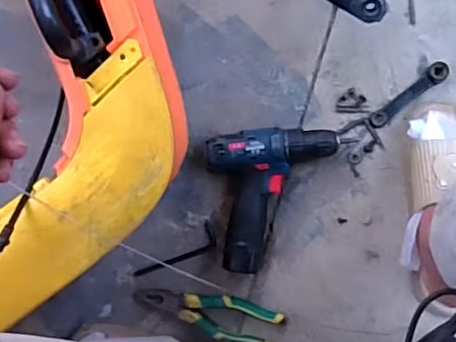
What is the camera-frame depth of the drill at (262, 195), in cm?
75.3
